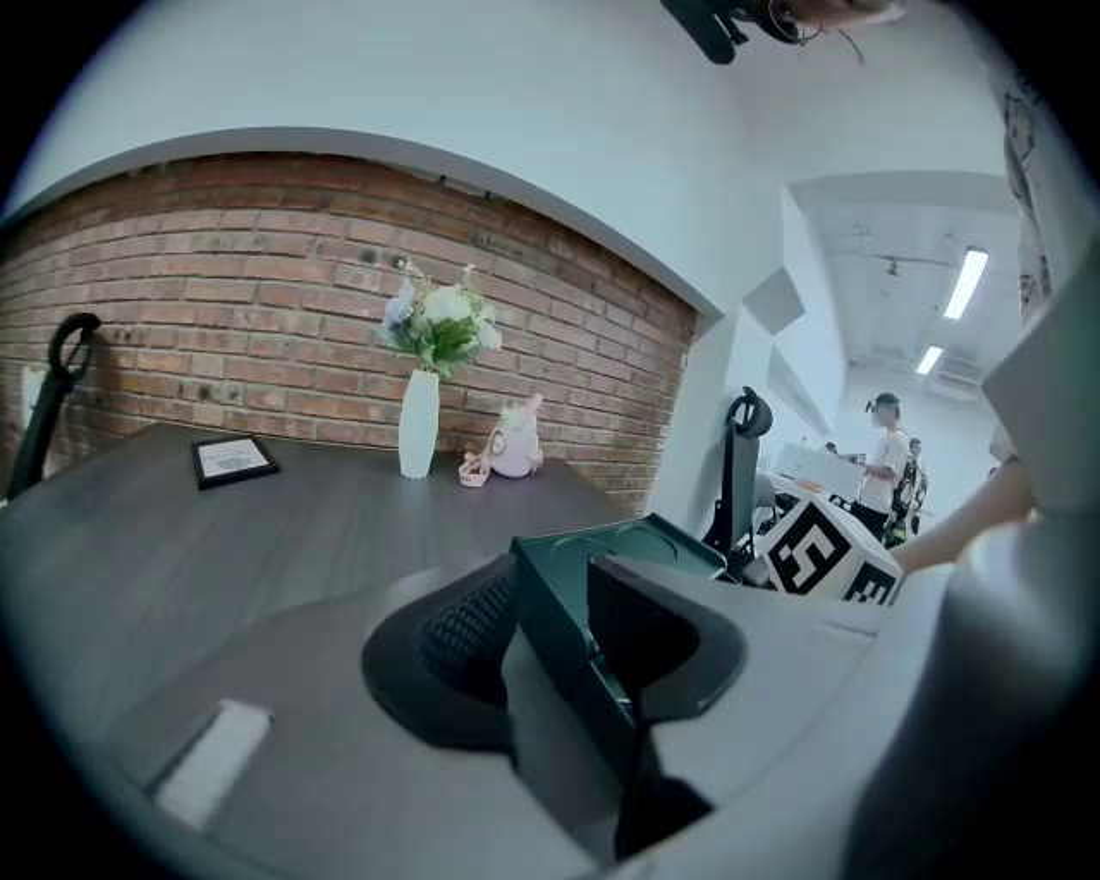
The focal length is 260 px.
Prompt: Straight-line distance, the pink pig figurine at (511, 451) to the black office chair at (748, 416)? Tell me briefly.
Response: Roughly 35.2 inches in a straight line.

